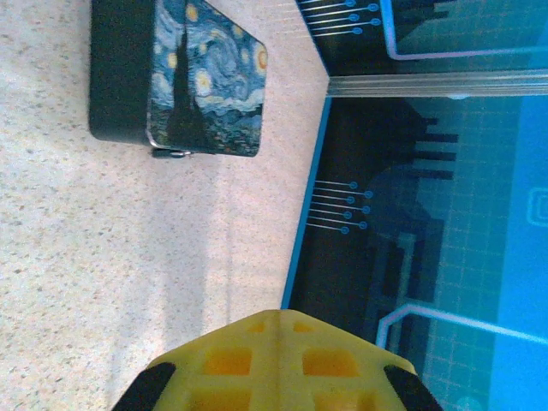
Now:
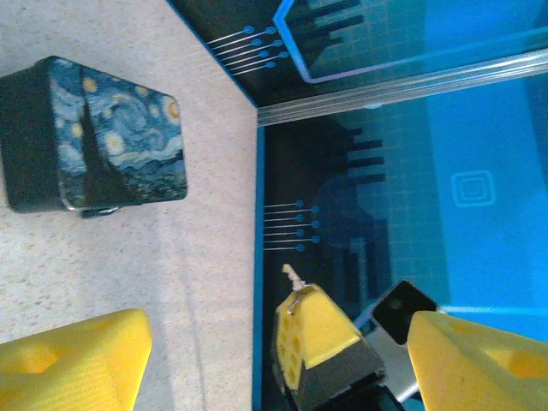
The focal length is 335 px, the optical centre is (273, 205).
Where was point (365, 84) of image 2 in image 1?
[454, 70]
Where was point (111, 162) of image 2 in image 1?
[197, 102]
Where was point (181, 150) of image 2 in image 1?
[261, 104]
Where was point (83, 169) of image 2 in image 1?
[171, 104]
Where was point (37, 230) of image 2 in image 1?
[110, 160]
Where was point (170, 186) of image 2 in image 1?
[245, 140]
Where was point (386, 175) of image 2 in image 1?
[455, 174]
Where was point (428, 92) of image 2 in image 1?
[526, 91]
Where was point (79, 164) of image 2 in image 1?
[168, 98]
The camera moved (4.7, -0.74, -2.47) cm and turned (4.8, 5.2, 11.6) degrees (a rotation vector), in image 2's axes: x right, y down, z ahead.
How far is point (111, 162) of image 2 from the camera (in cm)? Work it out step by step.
Match in image 1: (197, 102)
Lens distortion: small
With the camera's turn undone = (197, 102) rotated by (-4.8, -5.2, -11.6) degrees = (150, 150)
Parallax in x = 150 − 111 = 39 px
Pixels from centre = 150 − 273 = -123 px
Depth = (focal length × move right − pixels from centre × move ahead) ÷ parallax = (335 × 4.7 − (-123) × (-2.47)) ÷ 39 = (1574.5 − 303.81) ÷ 39 = 1270.69 ÷ 39 = 32.6 cm
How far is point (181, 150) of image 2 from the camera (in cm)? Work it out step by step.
Match in image 1: (261, 104)
Lens distortion: small
With the camera's turn undone = (261, 104) rotated by (-4.8, -5.2, -11.6) degrees = (214, 140)
Parallax in x = 214 − 181 = 33 px
Pixels from centre = 214 − 273 = -59 px
Depth = (focal length × move right − pixels from centre × move ahead) ÷ parallax = (335 × 4.7 − (-59) × (-2.47)) ÷ 33 = (1574.5 − 145.73) ÷ 33 = 1428.77 ÷ 33 = 43.3 cm
